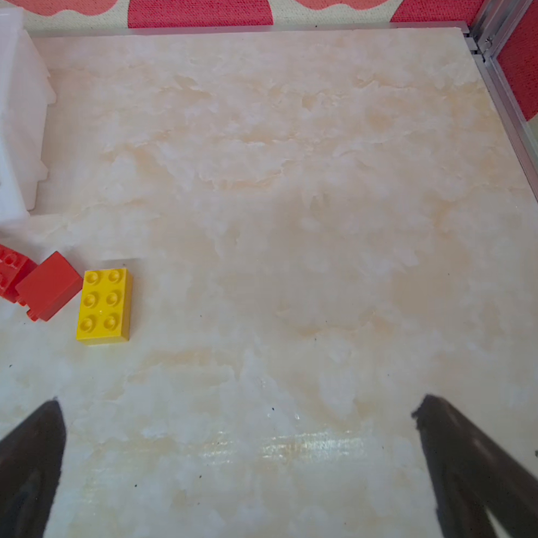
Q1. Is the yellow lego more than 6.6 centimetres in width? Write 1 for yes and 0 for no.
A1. 0

